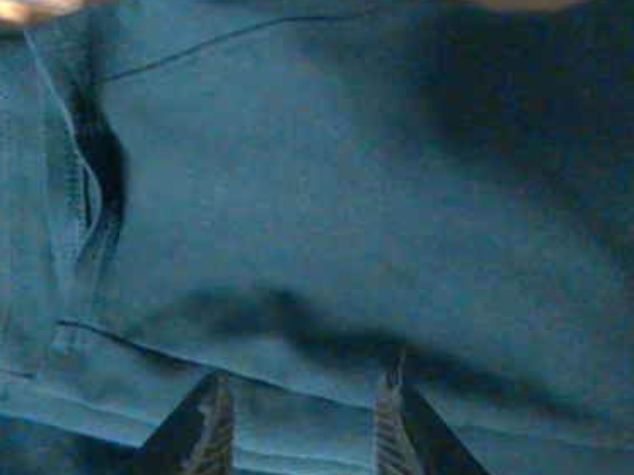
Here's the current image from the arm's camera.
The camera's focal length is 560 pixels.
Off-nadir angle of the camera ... 18°
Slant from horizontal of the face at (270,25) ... 22°
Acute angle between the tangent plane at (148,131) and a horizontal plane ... 1°
